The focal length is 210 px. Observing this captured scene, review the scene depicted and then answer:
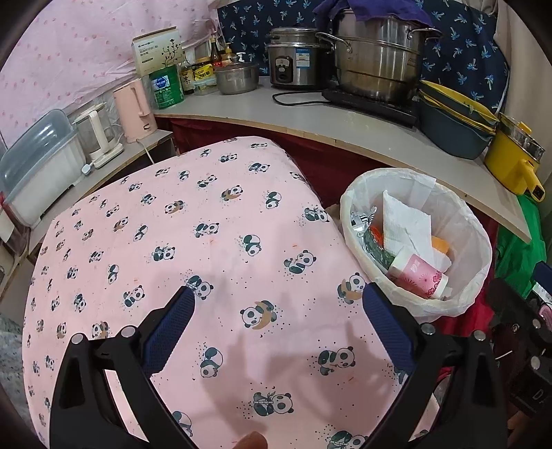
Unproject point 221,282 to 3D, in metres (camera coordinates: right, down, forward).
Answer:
(-0.063, 0.066, 0.228)

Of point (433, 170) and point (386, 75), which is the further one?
point (386, 75)

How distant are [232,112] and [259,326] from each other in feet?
1.800

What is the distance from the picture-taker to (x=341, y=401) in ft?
0.434

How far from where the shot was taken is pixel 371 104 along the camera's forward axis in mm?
456

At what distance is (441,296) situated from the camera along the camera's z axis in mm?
201

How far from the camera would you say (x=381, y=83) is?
41.7cm

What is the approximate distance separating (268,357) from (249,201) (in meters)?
0.216

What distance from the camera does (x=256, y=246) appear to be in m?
0.259

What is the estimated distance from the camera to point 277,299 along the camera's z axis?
0.687ft

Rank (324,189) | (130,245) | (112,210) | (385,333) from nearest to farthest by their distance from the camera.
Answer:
(385,333) → (130,245) → (112,210) → (324,189)

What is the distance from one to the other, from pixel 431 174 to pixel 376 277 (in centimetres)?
24.7

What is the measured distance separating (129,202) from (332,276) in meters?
0.390

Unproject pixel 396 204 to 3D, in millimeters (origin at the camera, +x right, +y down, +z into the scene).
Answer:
(210, -34, 331)

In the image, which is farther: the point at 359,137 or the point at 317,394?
the point at 359,137

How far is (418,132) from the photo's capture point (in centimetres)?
42.9

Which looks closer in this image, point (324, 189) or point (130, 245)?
point (130, 245)

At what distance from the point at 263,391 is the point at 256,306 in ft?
0.290

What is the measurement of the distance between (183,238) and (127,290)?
0.110m

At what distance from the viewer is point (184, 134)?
786 millimetres

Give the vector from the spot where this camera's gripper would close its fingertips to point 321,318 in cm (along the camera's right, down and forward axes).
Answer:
(4.4, 5.7, 6.0)

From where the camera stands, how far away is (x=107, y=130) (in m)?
0.565

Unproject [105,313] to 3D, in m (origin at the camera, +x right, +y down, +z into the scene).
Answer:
(-0.231, 0.120, 0.196)

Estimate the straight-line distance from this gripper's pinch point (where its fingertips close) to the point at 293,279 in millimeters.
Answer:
97

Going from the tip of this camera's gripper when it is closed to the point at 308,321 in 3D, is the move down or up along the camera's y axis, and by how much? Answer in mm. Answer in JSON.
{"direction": "down", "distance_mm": 60}

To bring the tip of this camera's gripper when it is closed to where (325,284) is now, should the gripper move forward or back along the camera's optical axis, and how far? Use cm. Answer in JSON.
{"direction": "forward", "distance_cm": 8.4}

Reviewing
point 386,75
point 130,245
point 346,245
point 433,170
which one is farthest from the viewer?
point 386,75
